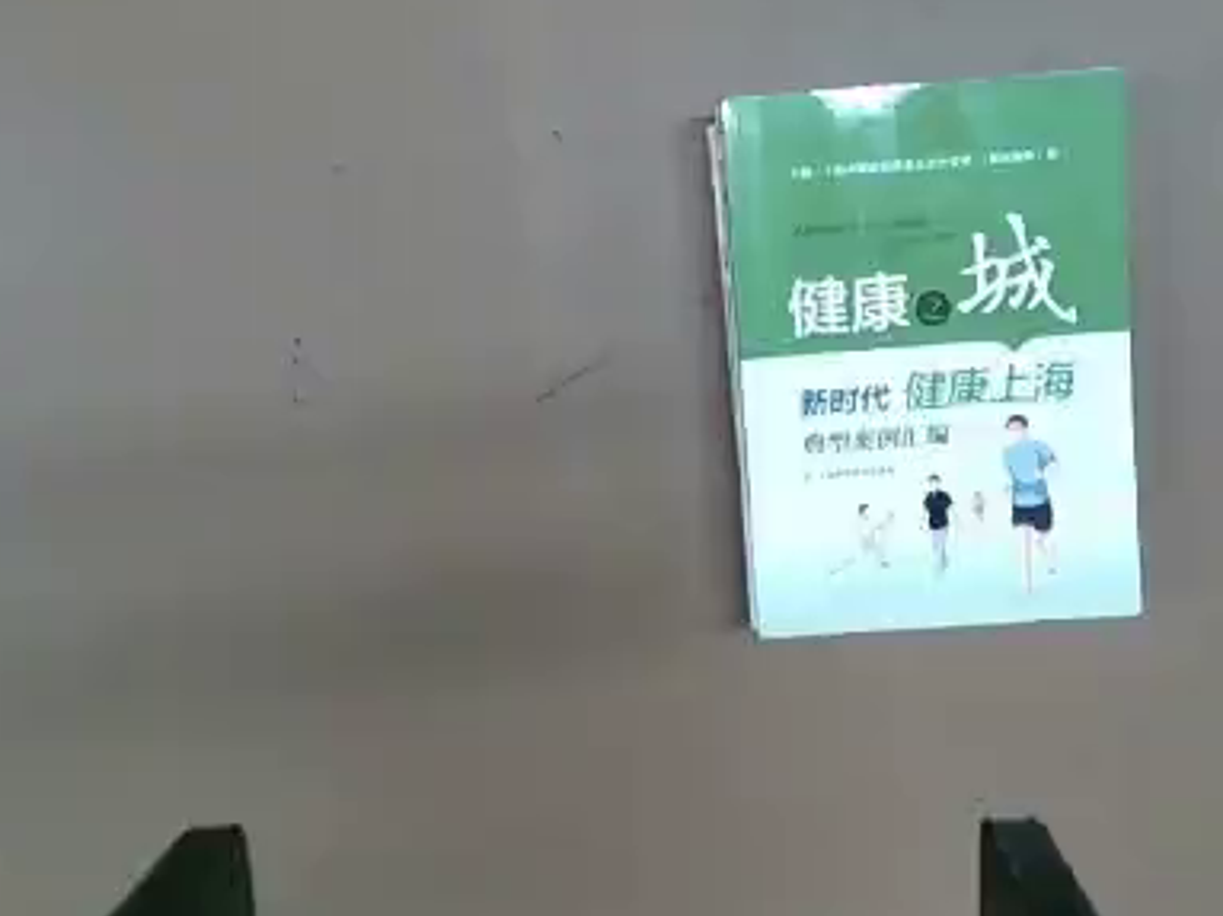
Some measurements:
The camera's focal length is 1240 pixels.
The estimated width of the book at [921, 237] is 17 centimetres.
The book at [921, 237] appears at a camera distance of 53 centimetres.
